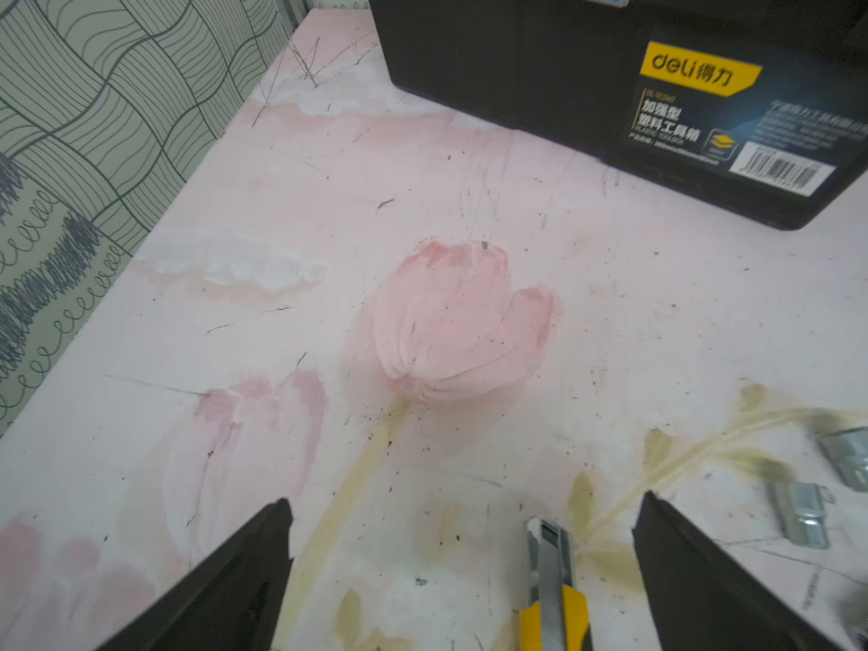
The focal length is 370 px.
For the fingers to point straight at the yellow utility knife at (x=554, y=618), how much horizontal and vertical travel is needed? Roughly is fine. Move the gripper 34 millimeters to the right and 73 millimeters down.
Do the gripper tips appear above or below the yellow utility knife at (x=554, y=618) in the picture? The gripper tips appear above the yellow utility knife at (x=554, y=618) in the picture.
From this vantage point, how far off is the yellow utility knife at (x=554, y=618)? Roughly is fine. Depth: 141 millimeters.
